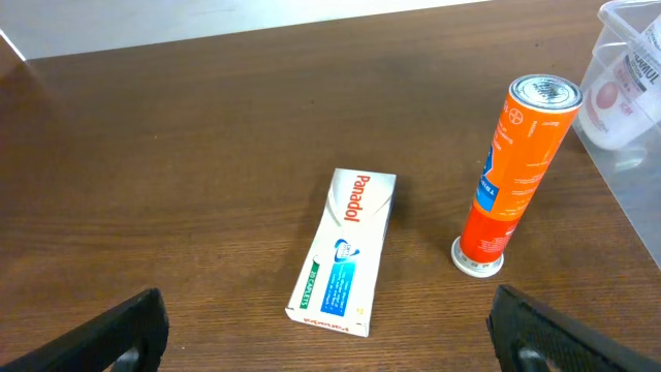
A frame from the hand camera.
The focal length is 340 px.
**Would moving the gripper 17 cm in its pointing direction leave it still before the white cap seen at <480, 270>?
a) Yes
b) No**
b

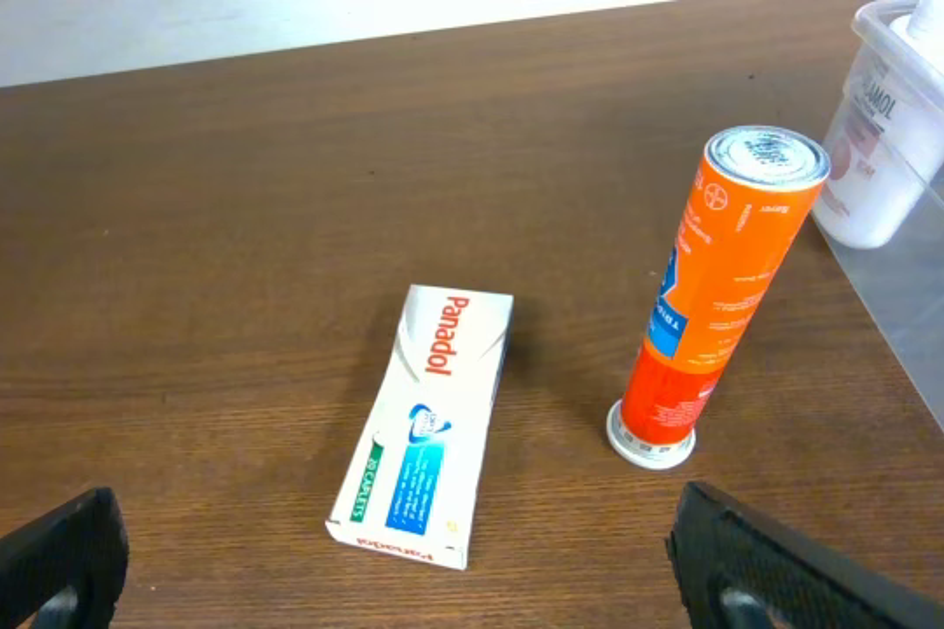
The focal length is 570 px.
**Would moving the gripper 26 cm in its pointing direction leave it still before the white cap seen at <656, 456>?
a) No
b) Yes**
a

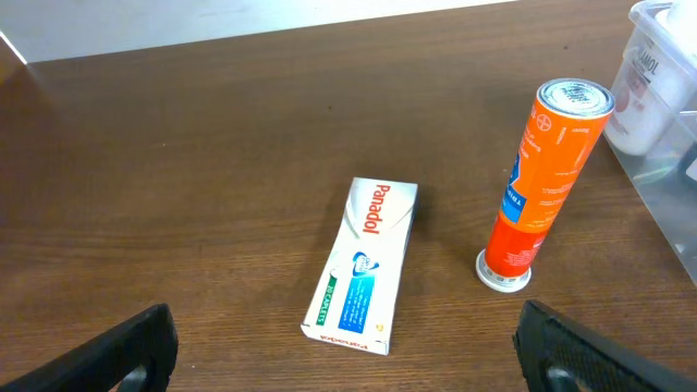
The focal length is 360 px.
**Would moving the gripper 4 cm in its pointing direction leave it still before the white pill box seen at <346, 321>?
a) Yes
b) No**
a

